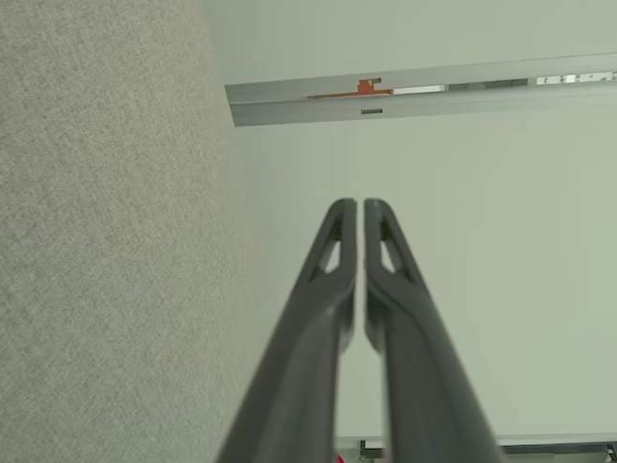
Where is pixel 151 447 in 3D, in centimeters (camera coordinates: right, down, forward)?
(-8.7, 12.1, 27.6)

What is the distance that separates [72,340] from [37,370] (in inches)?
0.82

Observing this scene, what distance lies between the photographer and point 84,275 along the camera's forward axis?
22.3 cm

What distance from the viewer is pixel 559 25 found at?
24.16 inches

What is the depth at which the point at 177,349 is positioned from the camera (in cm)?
30.3

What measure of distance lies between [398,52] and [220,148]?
0.413 m

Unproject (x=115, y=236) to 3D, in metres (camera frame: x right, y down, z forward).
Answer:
(-0.098, 0.002, 0.245)

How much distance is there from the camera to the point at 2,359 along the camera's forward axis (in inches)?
7.19

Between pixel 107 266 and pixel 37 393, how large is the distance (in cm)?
6.3

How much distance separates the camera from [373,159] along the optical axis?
0.792m

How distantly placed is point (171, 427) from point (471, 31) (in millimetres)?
627

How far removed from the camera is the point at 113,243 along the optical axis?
243 millimetres

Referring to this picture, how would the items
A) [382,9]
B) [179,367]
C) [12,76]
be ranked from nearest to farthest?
[12,76], [179,367], [382,9]

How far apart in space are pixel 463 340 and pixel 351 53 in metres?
0.689

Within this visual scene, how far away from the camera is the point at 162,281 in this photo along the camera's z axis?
28.7 cm

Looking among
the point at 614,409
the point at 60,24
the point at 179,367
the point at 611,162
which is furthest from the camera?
the point at 614,409

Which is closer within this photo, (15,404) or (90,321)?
(15,404)

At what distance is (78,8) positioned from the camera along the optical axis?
216mm

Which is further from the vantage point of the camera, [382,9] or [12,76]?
[382,9]

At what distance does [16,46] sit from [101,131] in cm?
5.6

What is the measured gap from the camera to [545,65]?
0.652 m

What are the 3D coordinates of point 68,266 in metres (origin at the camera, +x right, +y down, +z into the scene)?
(-0.105, 0.015, 0.213)

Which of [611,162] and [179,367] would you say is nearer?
[179,367]
